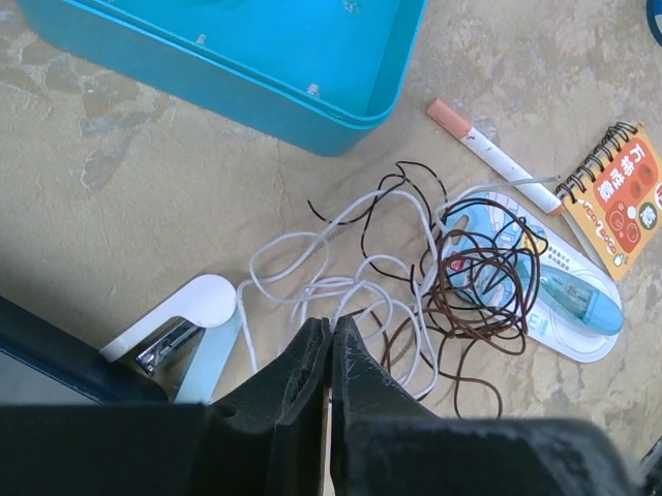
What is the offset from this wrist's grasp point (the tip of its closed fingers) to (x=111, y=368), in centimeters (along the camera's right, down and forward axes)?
(-10.0, 2.8, 5.7)

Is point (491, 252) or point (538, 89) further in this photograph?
point (538, 89)

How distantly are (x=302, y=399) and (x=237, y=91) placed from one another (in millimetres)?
180

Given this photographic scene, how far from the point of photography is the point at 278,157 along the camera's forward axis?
26.1 centimetres

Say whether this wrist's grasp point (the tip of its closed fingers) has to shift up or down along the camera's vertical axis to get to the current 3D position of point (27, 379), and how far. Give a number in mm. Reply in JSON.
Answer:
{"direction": "down", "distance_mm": 36}

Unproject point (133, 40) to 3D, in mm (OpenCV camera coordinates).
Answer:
(-87, -92, 201)

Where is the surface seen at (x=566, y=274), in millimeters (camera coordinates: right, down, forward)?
(162, 18, 295)

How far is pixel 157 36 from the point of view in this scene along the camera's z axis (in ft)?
0.640

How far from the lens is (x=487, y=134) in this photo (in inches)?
12.01

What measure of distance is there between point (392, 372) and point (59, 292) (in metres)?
0.186

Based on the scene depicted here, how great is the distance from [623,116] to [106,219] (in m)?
0.381

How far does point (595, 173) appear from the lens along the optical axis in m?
0.316

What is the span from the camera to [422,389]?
27.8 cm

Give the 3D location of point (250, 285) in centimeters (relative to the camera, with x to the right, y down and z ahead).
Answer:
(-4.4, 2.1, 25.2)

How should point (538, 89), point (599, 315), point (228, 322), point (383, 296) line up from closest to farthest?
point (228, 322)
point (383, 296)
point (599, 315)
point (538, 89)

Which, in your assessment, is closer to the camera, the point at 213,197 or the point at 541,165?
the point at 213,197

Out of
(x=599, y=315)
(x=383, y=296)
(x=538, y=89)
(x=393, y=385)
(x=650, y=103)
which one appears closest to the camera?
(x=393, y=385)

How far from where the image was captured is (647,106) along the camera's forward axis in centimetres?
35.5

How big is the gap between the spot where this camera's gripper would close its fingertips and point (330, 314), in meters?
0.117

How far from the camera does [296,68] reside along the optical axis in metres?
0.265

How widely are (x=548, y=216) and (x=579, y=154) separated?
0.060 metres

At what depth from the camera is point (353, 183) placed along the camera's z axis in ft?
0.897

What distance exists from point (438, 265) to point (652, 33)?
0.966ft

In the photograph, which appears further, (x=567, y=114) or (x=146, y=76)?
(x=567, y=114)

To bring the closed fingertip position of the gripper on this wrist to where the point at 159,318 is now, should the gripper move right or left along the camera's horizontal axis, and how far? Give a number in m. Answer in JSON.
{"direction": "left", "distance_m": 0.080}

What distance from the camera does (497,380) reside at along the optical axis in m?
0.294

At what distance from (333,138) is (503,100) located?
0.489ft
